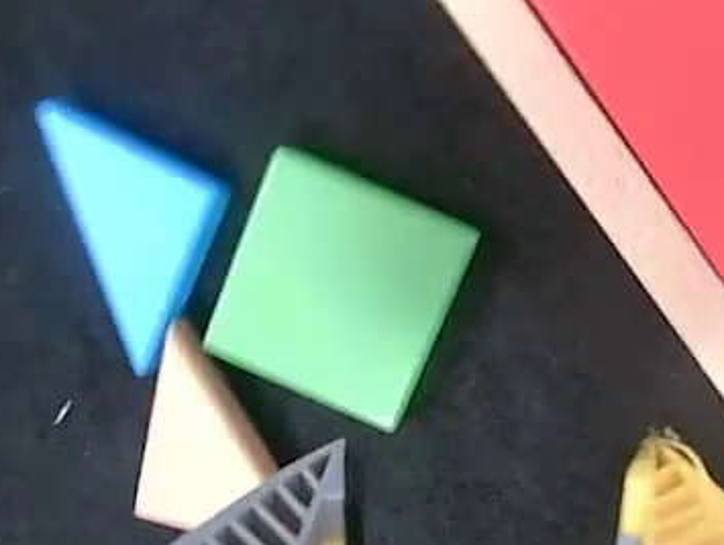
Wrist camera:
the surface at (421, 237) distance from the surface at (245, 486):
5 centimetres
the green square at pixel (341, 284) distance from the surface at (47, 299):
5 centimetres
the surface at (66, 503) distance from the surface at (688, 9):
13 centimetres
